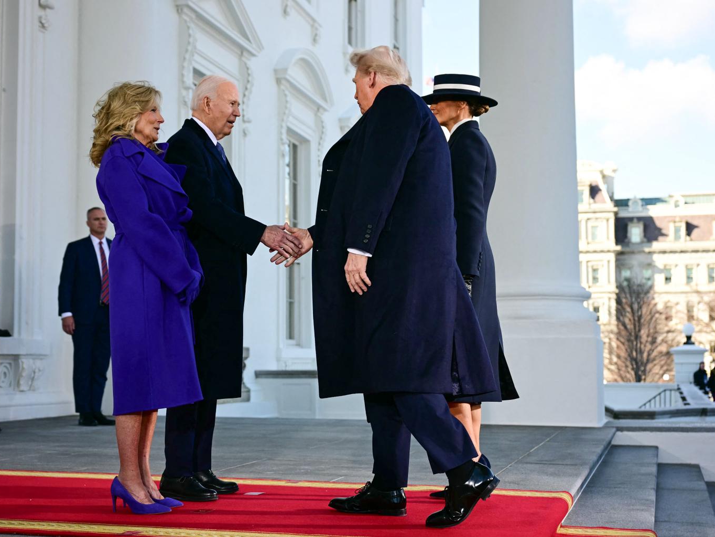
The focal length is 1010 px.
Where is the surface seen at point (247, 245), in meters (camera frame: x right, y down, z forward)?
(-0.45, -0.10, 4.16)

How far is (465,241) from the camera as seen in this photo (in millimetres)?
4322

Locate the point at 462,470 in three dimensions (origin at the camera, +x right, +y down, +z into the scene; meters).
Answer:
(0.36, 0.70, 3.52)

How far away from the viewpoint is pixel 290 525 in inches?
136

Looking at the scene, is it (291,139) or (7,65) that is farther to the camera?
(291,139)

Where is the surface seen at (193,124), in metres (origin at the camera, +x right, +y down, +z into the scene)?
(-0.72, -0.63, 4.42)

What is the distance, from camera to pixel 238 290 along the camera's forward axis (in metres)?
4.32

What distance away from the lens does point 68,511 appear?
12.3 feet

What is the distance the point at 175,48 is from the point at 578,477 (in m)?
8.58

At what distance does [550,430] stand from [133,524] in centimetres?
522

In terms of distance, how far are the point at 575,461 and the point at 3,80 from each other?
6.56 meters

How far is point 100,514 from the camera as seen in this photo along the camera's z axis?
3.71 m

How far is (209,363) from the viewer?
4194 millimetres

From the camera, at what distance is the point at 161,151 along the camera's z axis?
4155mm

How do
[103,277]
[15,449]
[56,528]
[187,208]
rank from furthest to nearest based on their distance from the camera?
[103,277]
[15,449]
[187,208]
[56,528]

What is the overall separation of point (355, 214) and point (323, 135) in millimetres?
14422

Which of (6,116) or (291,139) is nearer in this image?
(6,116)

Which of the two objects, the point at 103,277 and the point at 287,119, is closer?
the point at 103,277

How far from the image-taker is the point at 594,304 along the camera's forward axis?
72764 mm

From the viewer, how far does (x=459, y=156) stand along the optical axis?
175 inches

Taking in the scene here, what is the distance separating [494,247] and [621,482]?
3747 millimetres

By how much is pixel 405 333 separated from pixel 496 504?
95 centimetres

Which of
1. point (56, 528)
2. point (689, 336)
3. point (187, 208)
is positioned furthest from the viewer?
point (689, 336)
